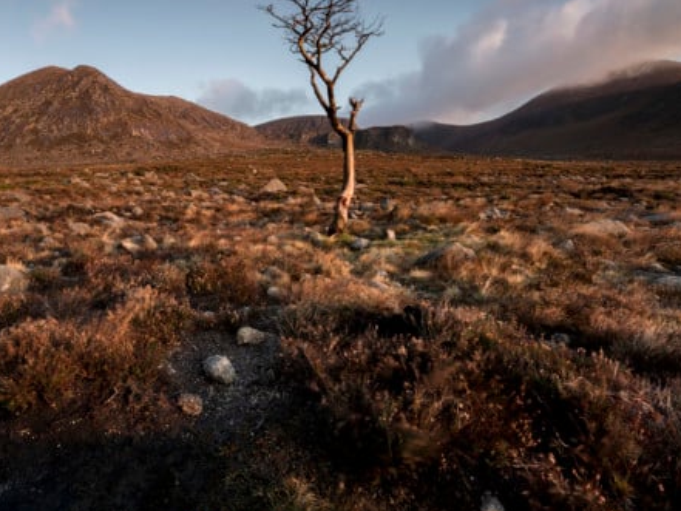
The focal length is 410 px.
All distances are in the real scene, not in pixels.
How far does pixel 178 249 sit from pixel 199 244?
1.93 feet

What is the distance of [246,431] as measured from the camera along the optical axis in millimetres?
3611

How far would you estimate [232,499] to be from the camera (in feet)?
9.43

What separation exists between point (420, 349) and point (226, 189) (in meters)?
28.1

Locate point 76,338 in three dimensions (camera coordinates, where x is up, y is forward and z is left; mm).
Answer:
(-957, 4048, 2974)

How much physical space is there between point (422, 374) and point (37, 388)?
3716 mm

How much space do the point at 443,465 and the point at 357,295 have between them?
11.6 ft

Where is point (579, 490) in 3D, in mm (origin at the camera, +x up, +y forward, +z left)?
(-1431, 3090, -1364)

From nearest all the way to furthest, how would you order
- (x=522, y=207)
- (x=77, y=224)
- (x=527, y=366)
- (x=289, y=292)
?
1. (x=527, y=366)
2. (x=289, y=292)
3. (x=77, y=224)
4. (x=522, y=207)

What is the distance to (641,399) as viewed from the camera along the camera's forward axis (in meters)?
4.00

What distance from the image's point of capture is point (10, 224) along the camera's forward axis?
487 inches

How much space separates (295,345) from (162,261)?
17.2 ft

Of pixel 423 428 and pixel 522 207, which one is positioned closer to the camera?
pixel 423 428

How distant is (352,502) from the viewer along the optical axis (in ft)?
9.34

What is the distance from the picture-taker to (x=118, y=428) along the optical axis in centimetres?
340

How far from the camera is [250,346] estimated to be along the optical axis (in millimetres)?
5232

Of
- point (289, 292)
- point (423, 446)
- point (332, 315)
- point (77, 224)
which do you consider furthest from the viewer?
point (77, 224)

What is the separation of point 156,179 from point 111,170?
571 inches

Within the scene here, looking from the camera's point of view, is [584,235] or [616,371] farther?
[584,235]

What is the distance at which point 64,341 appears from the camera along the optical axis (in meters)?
4.04

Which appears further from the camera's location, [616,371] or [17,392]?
[616,371]

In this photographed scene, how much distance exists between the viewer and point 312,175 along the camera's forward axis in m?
43.8

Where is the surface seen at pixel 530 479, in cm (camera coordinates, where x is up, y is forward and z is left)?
(-146, 321, -115)
